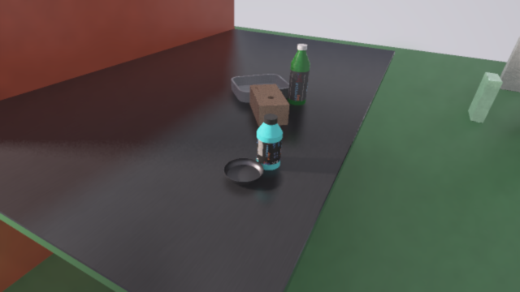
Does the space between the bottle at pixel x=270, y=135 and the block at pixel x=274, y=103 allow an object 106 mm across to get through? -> Yes
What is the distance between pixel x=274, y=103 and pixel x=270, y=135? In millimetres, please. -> Roughly 229 mm
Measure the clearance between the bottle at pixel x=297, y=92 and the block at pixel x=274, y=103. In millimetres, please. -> Roughly 46 mm
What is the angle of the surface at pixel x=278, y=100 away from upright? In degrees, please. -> Roughly 89 degrees
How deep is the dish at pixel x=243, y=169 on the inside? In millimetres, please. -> Roughly 14 mm
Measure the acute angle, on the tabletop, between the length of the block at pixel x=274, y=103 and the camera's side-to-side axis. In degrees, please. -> Roughly 79 degrees
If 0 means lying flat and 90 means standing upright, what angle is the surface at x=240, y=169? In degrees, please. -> Roughly 1 degree
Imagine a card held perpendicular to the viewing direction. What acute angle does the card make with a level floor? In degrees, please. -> Roughly 58 degrees
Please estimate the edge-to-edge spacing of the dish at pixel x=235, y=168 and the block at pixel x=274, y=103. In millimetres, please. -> Roughly 192 mm
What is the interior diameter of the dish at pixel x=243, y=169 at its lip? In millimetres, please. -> Roughly 86 mm
